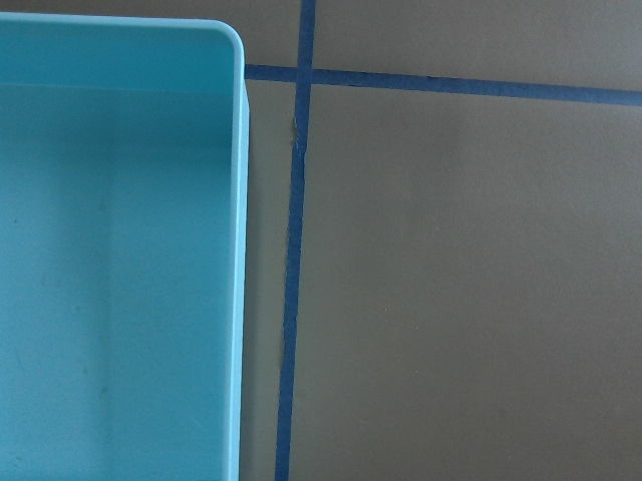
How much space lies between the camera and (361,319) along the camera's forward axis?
1.099 ft

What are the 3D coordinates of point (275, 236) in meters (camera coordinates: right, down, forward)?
(-0.033, -0.001, 0.328)

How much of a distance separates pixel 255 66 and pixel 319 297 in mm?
167

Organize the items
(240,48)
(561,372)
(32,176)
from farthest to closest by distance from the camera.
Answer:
1. (561,372)
2. (32,176)
3. (240,48)

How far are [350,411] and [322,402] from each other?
0.071 feet

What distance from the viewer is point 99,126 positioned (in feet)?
1.036

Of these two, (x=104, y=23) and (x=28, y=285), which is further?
(x=28, y=285)

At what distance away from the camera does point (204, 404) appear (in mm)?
332

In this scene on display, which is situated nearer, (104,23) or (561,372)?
(104,23)

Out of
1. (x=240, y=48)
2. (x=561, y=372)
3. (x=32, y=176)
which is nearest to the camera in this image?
(x=240, y=48)

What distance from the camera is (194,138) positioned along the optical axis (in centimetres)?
31.9

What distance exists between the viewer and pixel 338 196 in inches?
12.91

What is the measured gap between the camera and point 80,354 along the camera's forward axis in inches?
12.84

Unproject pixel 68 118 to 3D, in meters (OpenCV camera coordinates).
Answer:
(-0.172, -0.082, 0.315)

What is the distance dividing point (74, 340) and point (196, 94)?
0.191 m

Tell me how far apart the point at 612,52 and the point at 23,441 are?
50.3 centimetres

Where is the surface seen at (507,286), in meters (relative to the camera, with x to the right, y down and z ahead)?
(0.134, 0.034, 0.337)

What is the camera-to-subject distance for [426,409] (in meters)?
0.341

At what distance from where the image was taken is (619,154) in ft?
1.094

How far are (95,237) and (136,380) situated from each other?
0.104 metres

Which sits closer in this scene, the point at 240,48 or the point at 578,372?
the point at 240,48

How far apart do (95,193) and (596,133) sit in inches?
13.98

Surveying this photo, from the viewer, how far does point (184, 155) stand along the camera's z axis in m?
0.320
